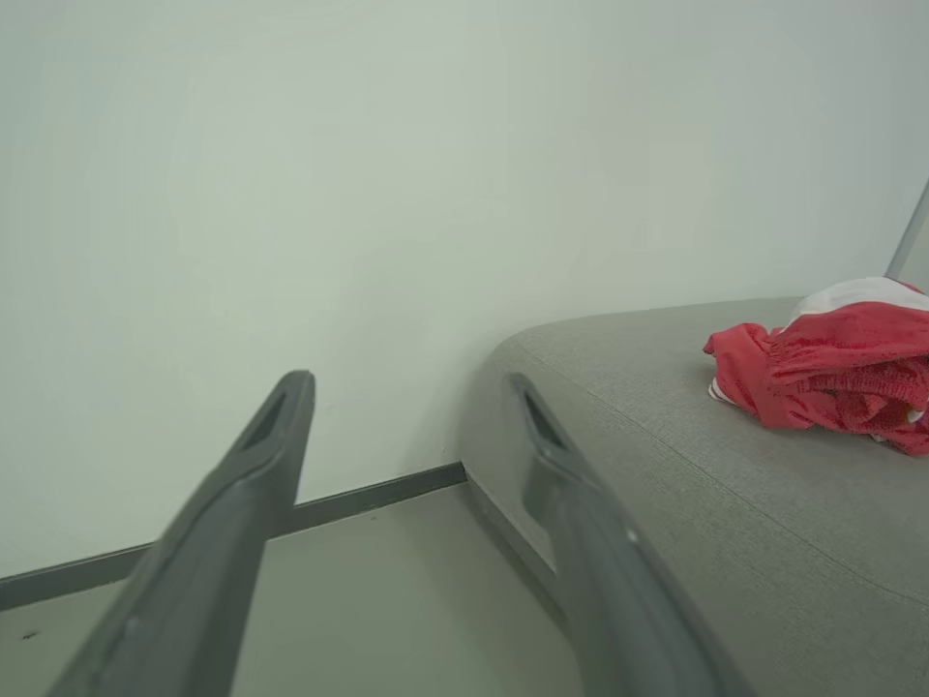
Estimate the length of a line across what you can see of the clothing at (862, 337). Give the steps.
Physical size: about 13.8 cm
Edge pixels: (845, 431), (874, 277)
Size in the image = sqrt((874 - 845)^2 + (431 - 277)^2) = 157 px
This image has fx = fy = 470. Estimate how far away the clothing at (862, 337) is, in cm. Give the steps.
Distance from the camera = focal length * physical size / size in the image = 470 * 13.8 / 157 = 41.3 cm
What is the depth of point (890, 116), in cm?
98.5
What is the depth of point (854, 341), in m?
0.383
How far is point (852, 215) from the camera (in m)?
1.101
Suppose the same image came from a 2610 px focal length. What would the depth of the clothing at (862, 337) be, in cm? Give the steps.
Distance from the camera = focal length * physical size / size in the image = 2610 * 13.8 / 157 = 229.4 cm
